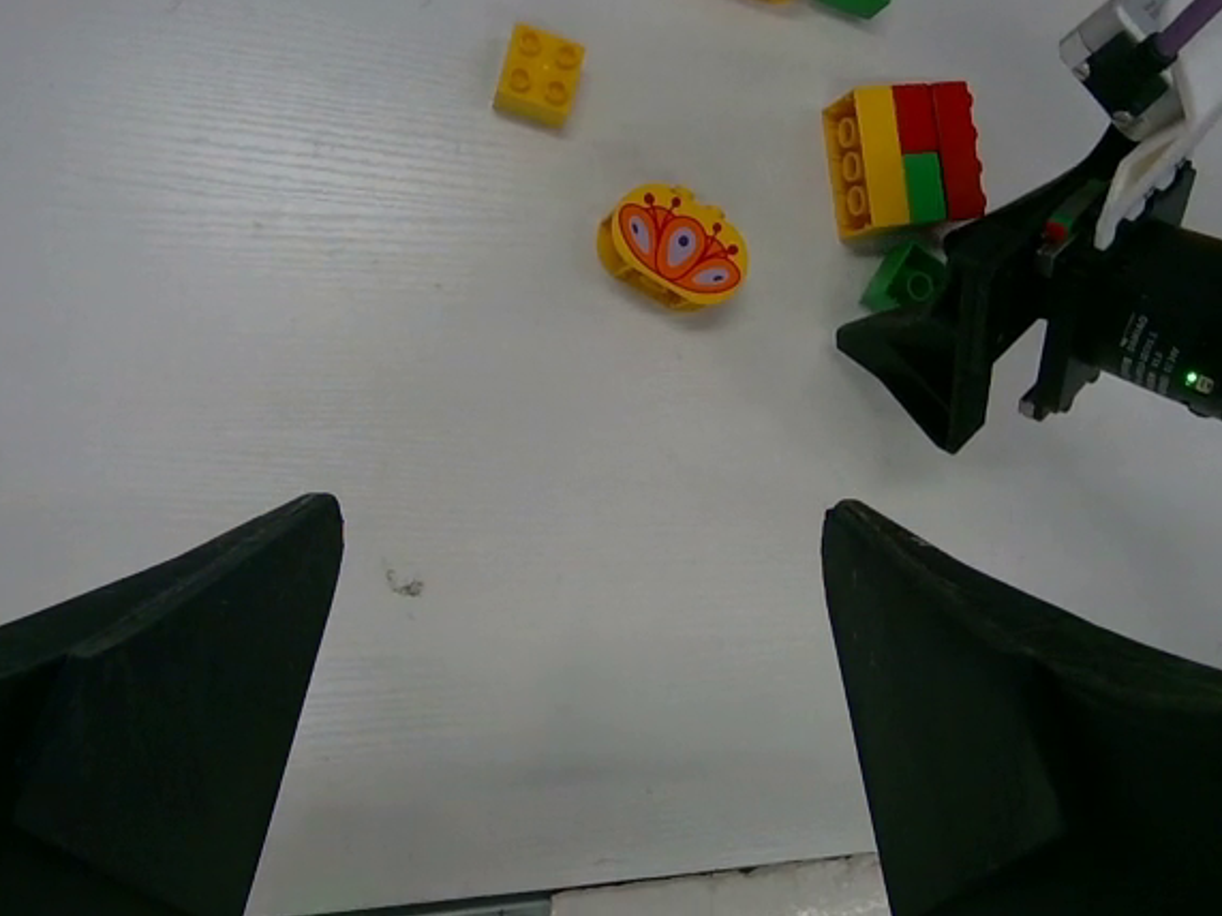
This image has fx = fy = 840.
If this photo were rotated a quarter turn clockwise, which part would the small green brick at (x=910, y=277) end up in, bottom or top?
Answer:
bottom
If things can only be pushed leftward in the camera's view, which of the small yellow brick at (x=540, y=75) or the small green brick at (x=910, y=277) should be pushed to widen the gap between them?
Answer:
the small yellow brick
